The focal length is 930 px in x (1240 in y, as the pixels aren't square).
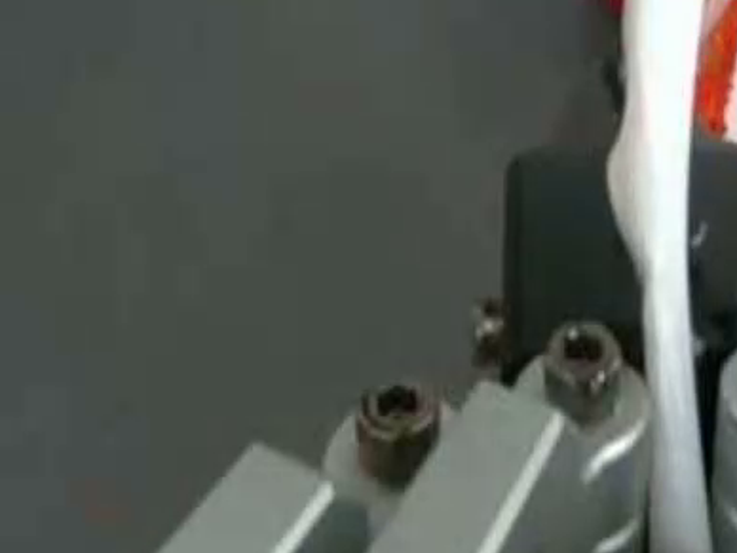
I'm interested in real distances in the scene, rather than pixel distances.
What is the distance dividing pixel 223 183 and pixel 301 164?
0.116ft

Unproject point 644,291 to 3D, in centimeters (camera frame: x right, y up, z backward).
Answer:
(3.3, -0.1, -10.9)

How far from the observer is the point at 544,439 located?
0.087 m

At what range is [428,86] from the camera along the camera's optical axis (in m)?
0.479

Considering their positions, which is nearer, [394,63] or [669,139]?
[669,139]

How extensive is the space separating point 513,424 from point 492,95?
1.331ft

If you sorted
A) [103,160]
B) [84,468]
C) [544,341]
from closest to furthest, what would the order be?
[544,341] < [84,468] < [103,160]

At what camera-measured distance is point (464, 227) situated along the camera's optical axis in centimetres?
42.6

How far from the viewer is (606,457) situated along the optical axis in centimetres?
9.4

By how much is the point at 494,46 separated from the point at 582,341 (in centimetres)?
41.9

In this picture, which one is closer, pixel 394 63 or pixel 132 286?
pixel 132 286

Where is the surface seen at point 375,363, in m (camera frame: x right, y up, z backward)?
(0.004, -0.025, -0.374)

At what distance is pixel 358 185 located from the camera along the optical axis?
0.432m

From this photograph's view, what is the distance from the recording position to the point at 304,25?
490 millimetres

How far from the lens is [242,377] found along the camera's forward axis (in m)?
0.362

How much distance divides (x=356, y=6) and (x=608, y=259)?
1.342ft

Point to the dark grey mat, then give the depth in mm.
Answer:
[67, 166], 411 mm

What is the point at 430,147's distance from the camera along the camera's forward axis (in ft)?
1.485
